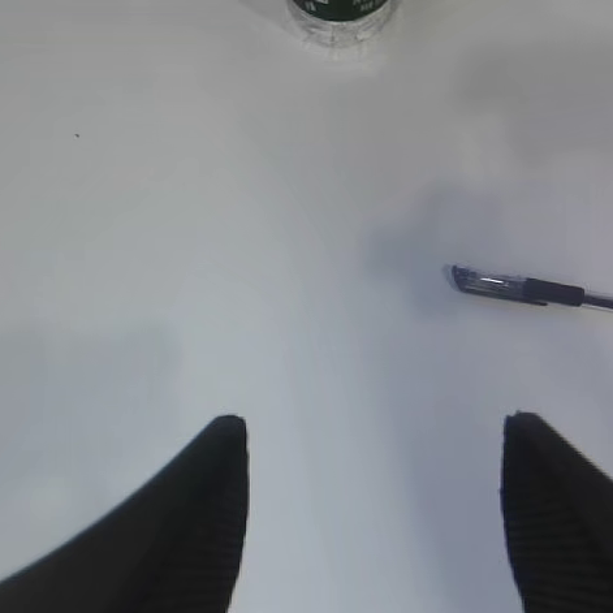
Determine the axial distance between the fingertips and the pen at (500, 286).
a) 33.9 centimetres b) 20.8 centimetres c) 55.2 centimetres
b) 20.8 centimetres
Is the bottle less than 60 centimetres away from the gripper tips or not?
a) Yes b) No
a) Yes
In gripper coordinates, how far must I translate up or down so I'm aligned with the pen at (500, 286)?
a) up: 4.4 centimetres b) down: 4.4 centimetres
b) down: 4.4 centimetres
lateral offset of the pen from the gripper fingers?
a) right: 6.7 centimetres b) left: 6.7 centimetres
a) right: 6.7 centimetres
